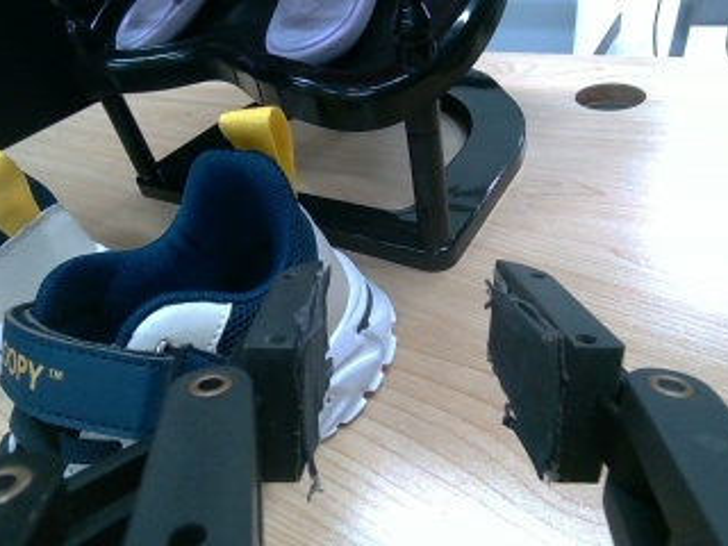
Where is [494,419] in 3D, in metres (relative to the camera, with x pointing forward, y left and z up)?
(0.195, -0.052, -0.058)

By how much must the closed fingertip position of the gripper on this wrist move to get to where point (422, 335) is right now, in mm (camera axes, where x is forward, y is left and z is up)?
(122, -18, -23)

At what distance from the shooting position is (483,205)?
285 mm

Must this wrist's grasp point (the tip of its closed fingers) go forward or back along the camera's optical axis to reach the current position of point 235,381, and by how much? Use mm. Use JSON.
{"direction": "back", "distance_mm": 42}

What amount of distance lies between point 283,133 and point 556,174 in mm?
204

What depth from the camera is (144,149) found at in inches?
14.67

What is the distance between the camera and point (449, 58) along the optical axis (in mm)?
201

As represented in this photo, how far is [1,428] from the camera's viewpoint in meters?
0.24

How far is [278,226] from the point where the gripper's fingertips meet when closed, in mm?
70

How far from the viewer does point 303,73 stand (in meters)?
0.22

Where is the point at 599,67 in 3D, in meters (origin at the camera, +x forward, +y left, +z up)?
(0.418, -0.201, 0.176)

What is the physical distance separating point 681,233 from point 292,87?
8.22 inches

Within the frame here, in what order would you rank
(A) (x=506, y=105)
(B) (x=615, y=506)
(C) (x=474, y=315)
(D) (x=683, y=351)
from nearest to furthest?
(B) (x=615, y=506), (D) (x=683, y=351), (C) (x=474, y=315), (A) (x=506, y=105)

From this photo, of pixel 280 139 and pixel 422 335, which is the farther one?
pixel 422 335

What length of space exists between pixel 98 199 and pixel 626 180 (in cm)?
38.7

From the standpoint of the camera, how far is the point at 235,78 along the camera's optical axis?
0.831 feet

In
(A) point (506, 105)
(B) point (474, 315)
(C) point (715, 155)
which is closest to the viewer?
(B) point (474, 315)

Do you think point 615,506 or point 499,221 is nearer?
point 615,506

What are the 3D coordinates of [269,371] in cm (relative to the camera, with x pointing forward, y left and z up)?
(7.4, 1.4, -1.5)

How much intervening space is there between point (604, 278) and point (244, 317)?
7.07 inches

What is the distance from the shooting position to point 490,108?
0.37 meters

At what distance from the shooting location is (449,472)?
0.18m

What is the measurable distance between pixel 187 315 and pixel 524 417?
93 millimetres

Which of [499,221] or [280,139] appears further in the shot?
[499,221]

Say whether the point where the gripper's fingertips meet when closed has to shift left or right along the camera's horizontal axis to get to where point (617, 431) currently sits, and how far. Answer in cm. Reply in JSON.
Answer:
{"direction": "right", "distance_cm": 2.6}

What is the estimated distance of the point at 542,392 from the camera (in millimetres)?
78

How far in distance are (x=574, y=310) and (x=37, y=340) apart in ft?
0.41
